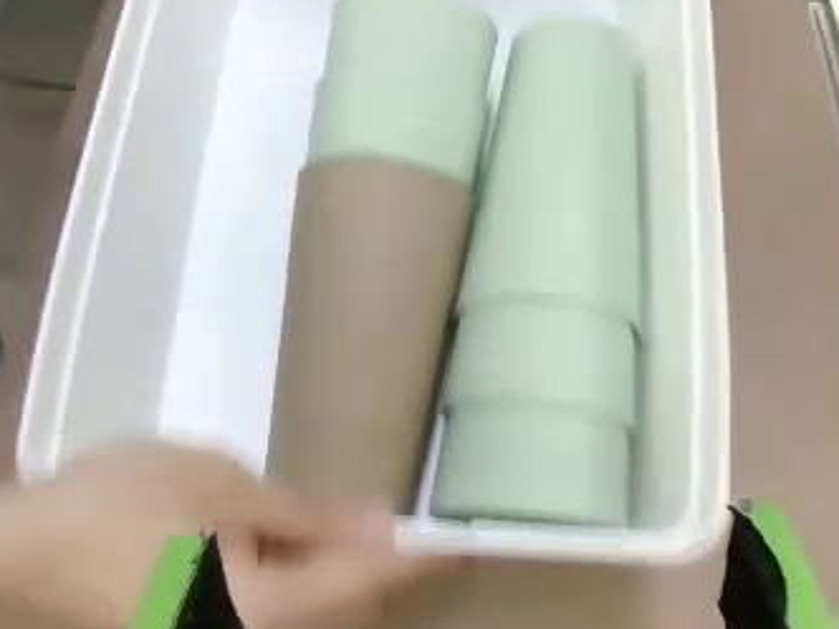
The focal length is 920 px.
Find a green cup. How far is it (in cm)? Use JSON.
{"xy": [516, 352], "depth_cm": 36.5}
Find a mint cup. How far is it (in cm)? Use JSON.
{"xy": [557, 241], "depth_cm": 38.0}
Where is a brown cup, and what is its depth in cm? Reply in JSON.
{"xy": [382, 226], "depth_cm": 39.5}
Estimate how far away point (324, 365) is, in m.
0.384
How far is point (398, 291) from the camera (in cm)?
39.1
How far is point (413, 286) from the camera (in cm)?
39.4
